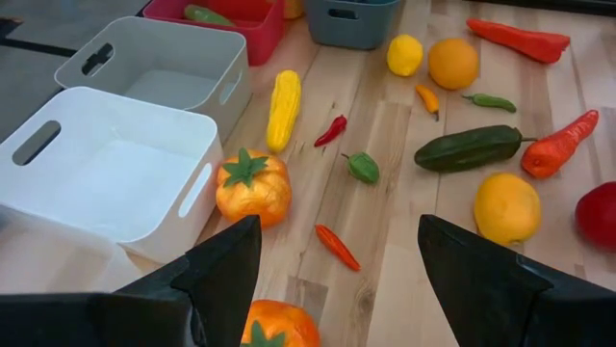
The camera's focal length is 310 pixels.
**Question:** How far away does point (403, 94) sit from the point where this was shot? (in mm)
**Answer:** approximately 432mm

**Question:** Find which of point (582, 82) and point (316, 200) lies farther from the camera.
**Answer:** point (582, 82)

**Question:** How far off is point (252, 56) from whoever took this picture? (in mm)
**Answer:** approximately 459mm

**Question:** what depth is point (392, 131) at
(in mm)
**Answer:** approximately 396mm

**Question:** Which is closest to the camera between point (583, 305) and point (271, 54)?
**Answer:** point (583, 305)

**Question:** Work out how far point (582, 82) is from point (392, 131). (in mm)
**Answer:** approximately 293mm

**Question:** Measure point (252, 56) to point (271, 54), straight line. (in mm)
**Answer:** approximately 42mm

